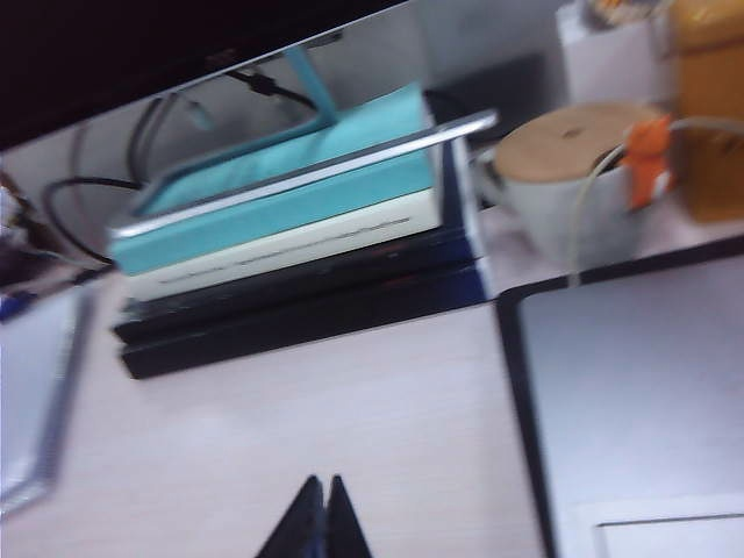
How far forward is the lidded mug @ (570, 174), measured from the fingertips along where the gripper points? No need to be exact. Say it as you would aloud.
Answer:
two hundred twenty-seven millimetres
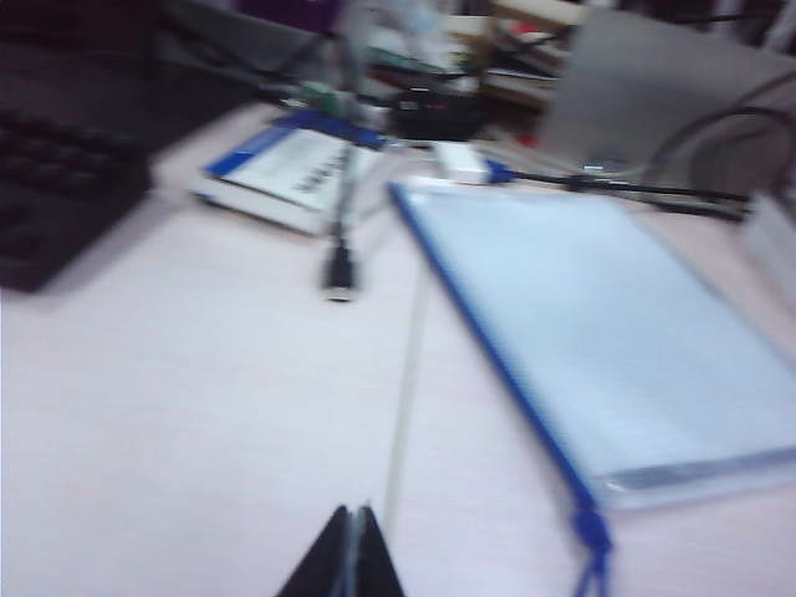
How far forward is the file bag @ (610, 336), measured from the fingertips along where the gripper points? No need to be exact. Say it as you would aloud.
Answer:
two hundred sixty-three millimetres
